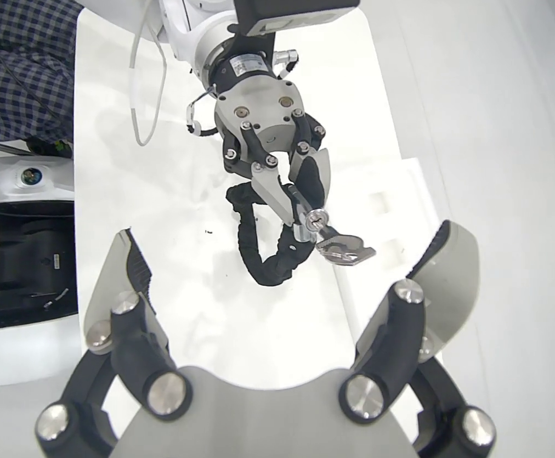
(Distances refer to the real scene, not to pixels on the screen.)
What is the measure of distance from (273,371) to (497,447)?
1439 mm

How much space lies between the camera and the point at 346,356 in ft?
1.496

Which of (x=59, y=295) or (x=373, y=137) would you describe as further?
(x=59, y=295)

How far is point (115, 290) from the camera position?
0.088 meters

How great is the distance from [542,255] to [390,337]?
185.6 cm

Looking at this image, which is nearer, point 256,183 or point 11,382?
point 256,183

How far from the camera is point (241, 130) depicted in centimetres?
20.0

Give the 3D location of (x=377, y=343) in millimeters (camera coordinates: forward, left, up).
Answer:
(71, -26, -31)

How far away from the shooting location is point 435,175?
4.134ft

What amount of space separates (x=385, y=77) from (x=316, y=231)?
1.477 m

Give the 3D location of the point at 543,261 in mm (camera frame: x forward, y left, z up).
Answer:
(1304, -1409, -180)

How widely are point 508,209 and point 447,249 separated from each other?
1.687m

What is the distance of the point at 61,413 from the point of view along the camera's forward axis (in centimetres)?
6.3

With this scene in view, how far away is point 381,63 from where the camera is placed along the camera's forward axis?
4.287ft

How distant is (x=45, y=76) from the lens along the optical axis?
0.495 meters

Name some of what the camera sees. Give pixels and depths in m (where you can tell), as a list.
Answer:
- keyhole (317, 219): 0.178 m
- black sleeved cable (257, 261)

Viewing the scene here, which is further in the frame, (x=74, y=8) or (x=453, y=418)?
(x=74, y=8)

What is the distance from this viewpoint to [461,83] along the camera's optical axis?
4.513 ft
